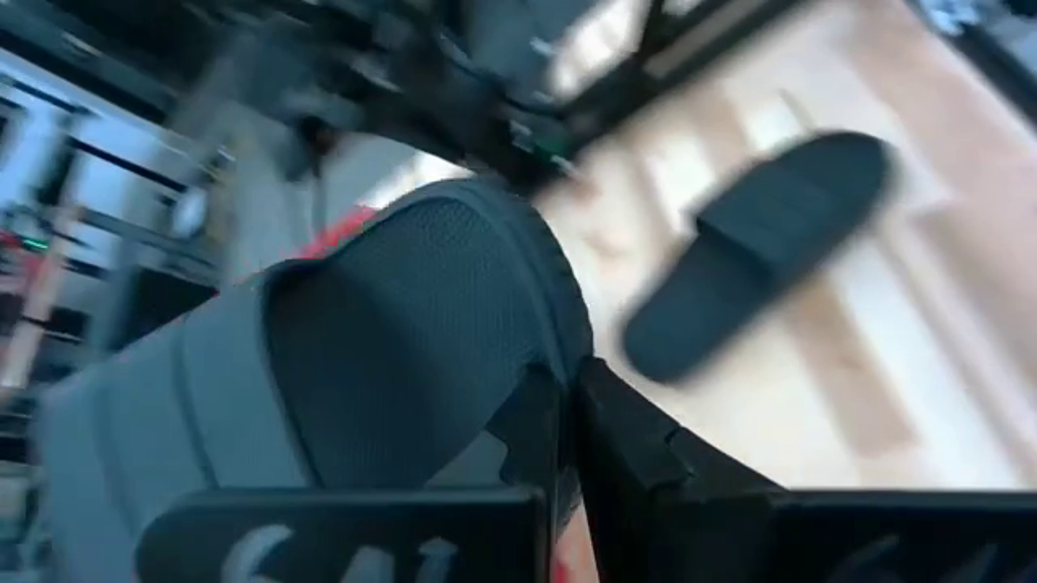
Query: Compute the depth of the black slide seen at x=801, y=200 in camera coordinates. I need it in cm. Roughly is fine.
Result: 36 centimetres.
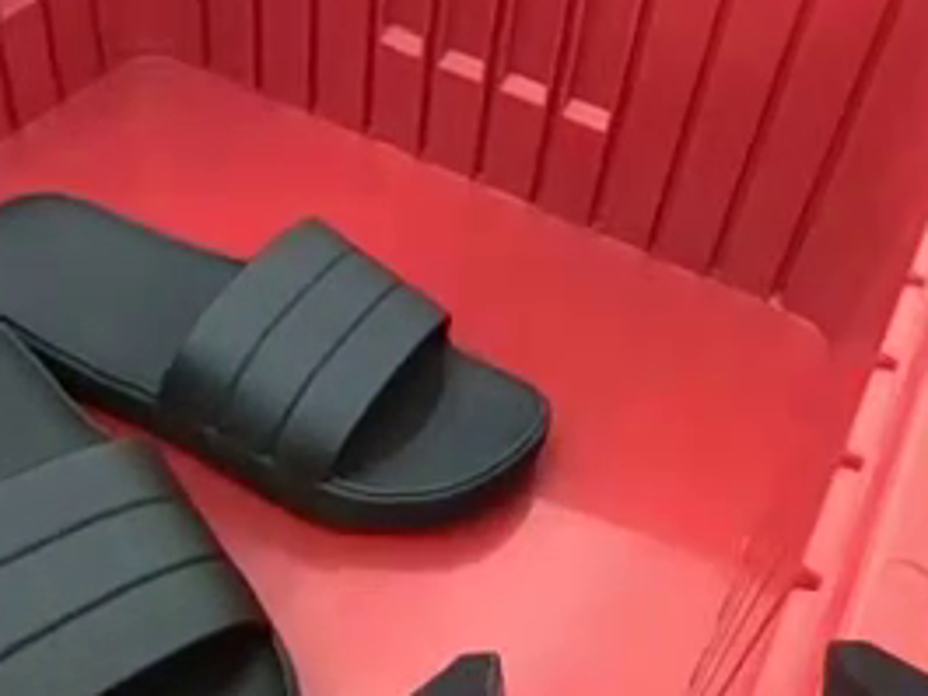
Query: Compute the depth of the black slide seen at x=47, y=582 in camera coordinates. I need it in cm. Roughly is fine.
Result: 32 centimetres.
